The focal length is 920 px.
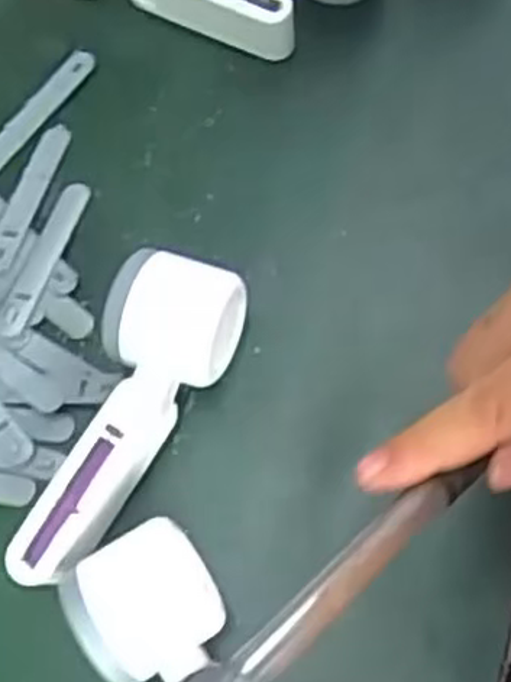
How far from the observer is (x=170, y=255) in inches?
18.01

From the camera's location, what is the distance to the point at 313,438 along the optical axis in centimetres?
47.0

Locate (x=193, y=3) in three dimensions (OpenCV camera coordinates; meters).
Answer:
(-0.034, -0.191, 0.527)

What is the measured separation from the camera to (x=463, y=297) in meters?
0.492

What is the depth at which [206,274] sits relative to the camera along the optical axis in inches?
18.02

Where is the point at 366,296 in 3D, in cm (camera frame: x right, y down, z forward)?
(6.2, -2.5, 50.1)

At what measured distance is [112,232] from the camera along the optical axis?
20.40 inches

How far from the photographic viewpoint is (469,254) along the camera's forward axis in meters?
0.502

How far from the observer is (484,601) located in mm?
427

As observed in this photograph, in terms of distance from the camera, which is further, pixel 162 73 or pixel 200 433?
pixel 162 73

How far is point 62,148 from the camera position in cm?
53.5

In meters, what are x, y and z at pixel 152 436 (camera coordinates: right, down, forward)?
(-0.049, 0.047, 0.458)

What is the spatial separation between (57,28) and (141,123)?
0.276 feet

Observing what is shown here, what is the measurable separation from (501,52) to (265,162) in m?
0.155

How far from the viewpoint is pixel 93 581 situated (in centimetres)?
41.2

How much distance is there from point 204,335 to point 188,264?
36mm

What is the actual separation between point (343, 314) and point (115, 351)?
0.124 metres

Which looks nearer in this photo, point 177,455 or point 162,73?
point 177,455

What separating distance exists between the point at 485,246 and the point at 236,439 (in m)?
0.174

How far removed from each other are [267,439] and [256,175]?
0.501ft
